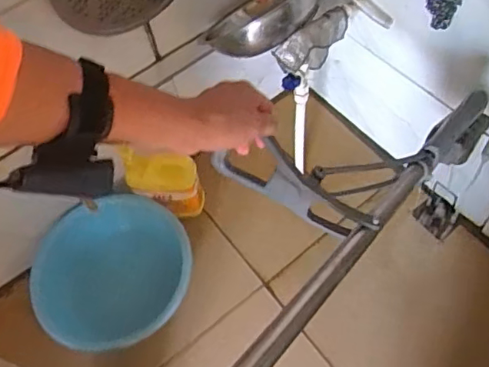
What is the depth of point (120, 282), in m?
1.090
